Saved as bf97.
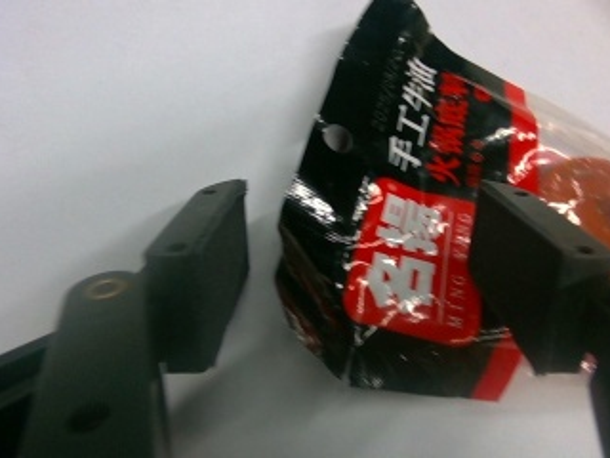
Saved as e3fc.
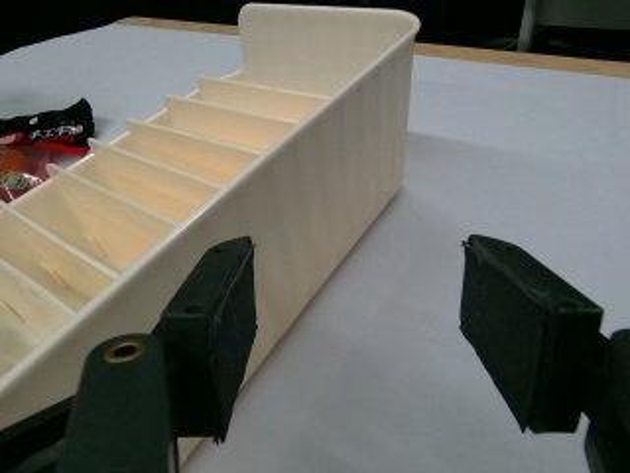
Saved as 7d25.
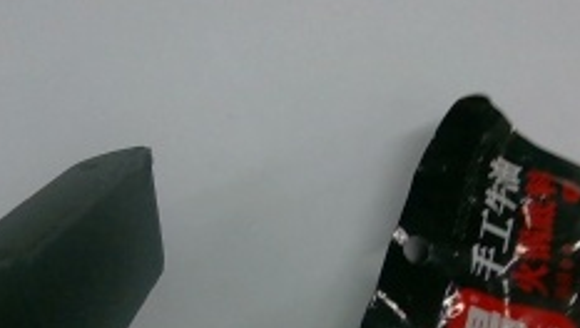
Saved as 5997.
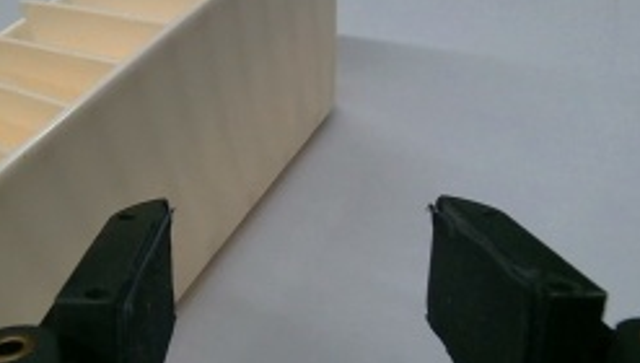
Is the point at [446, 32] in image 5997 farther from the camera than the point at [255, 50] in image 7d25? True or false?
true
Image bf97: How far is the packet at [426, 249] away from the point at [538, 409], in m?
about 0.056 m
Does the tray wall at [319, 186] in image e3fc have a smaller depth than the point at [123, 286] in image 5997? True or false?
false
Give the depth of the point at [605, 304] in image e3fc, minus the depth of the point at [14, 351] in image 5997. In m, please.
0.118 m
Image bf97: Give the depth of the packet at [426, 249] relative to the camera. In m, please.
about 0.106 m
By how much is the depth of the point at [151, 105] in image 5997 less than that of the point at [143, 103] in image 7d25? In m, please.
0.048 m
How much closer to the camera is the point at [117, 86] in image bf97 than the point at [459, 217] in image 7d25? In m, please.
0.032 m
